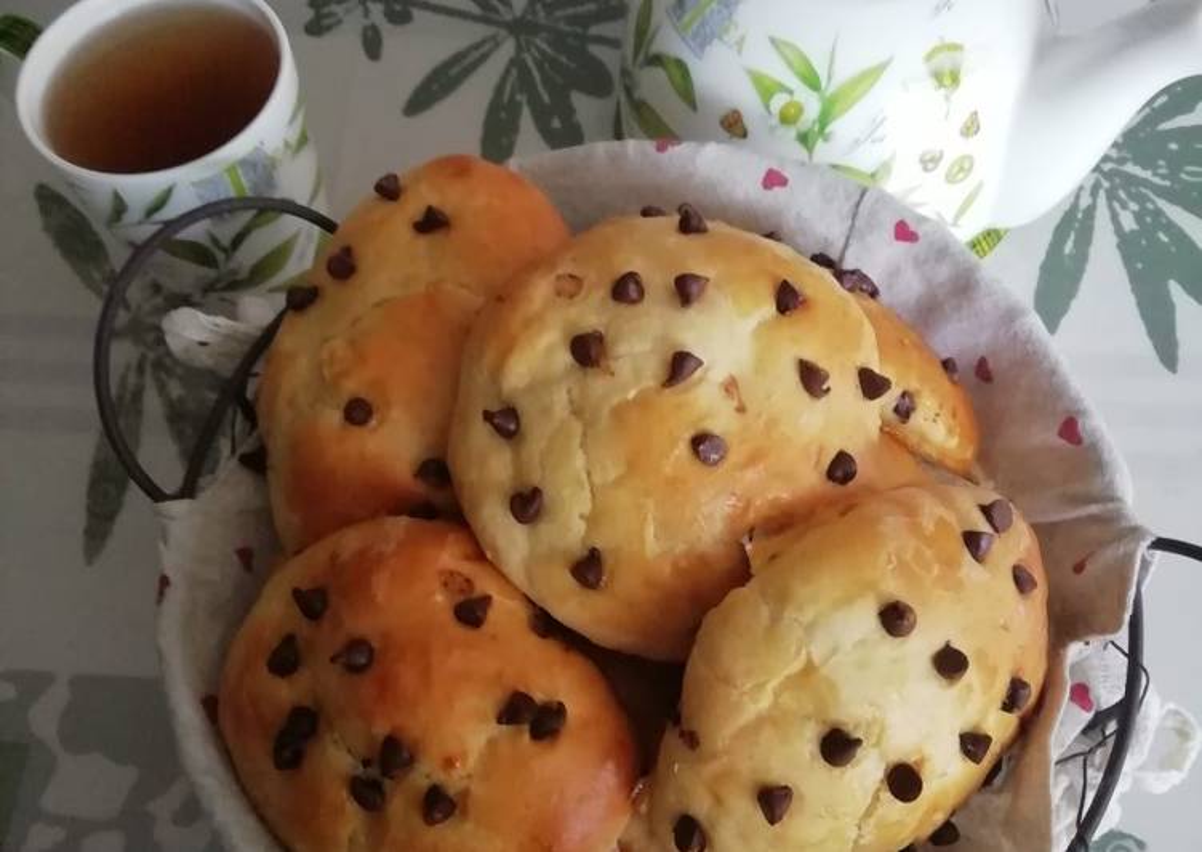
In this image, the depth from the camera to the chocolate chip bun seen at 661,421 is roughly 19.2 inches.
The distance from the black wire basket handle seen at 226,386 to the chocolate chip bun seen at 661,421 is 5.5 inches.
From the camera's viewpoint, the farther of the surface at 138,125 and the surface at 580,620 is the surface at 138,125.
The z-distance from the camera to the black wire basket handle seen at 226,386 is 21.8 inches.
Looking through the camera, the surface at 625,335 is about 19.4 inches away.
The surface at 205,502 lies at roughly 21.2 inches from the camera.
